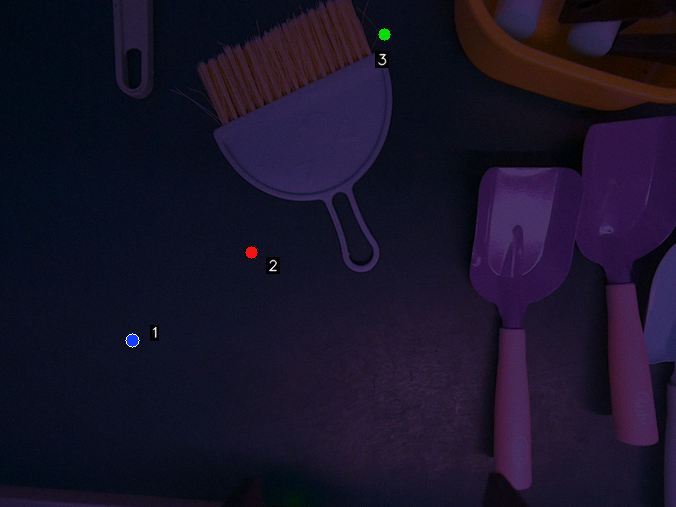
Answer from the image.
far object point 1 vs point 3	point 1
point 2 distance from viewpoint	0.274 meters
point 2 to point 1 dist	0.107 meters
